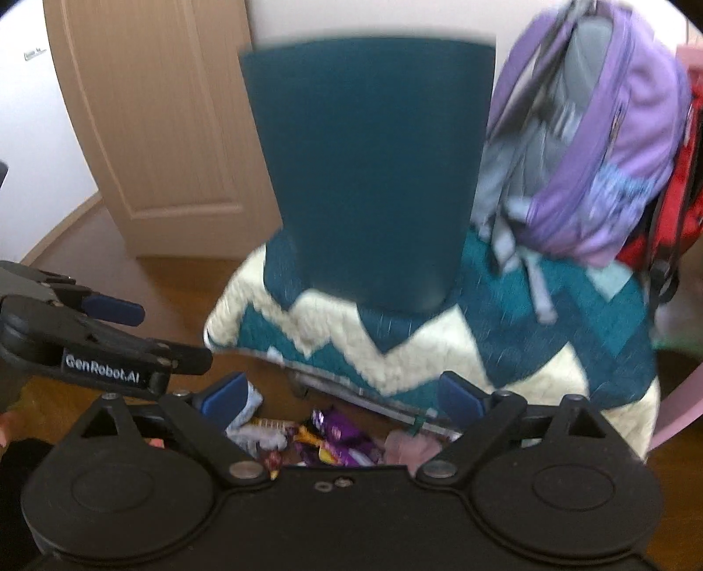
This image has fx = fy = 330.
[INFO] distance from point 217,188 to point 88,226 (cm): 139.4
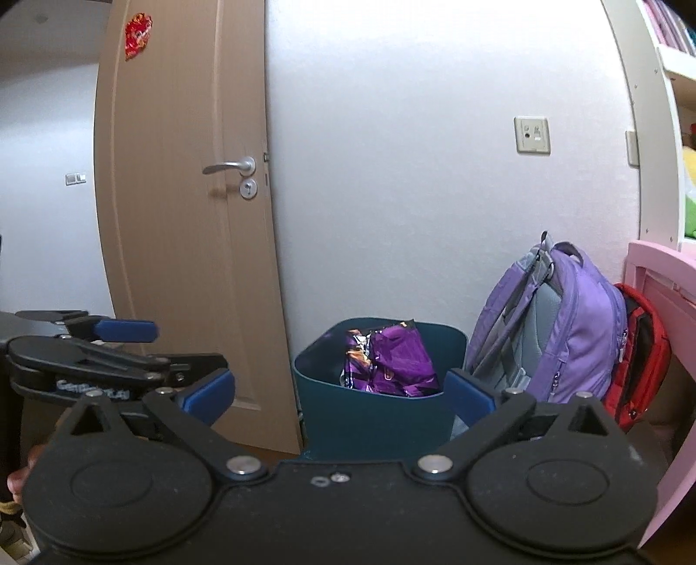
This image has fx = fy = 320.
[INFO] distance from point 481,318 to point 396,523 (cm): 68.7
